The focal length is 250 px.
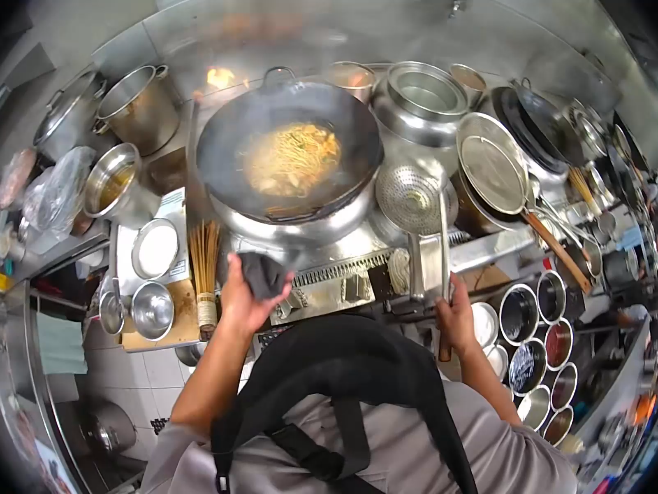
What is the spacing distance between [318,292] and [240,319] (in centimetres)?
26.4

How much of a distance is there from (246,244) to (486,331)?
2.261 ft

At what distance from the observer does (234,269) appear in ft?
1.280

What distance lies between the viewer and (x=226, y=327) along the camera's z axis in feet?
1.163

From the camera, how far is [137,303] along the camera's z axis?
0.516 meters

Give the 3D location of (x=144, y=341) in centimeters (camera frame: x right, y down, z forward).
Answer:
(-51.5, 26.3, 52.5)

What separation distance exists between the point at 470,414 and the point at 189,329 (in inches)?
24.42

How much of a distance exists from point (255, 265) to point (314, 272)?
0.951ft

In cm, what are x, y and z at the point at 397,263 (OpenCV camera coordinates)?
(15.7, 3.8, 56.0)

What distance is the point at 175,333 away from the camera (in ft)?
1.794

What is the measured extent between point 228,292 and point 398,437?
317 mm

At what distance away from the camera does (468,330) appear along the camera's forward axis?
15.69 inches

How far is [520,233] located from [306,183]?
27.33 inches

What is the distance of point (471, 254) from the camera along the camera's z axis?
2.142ft

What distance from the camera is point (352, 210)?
25.62 inches

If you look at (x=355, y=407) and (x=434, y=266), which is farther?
(x=434, y=266)

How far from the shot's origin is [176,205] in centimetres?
64.4

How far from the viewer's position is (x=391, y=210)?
67.1 cm

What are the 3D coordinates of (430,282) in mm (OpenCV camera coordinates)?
(246, 87, 574)

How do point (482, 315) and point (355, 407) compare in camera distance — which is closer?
point (355, 407)
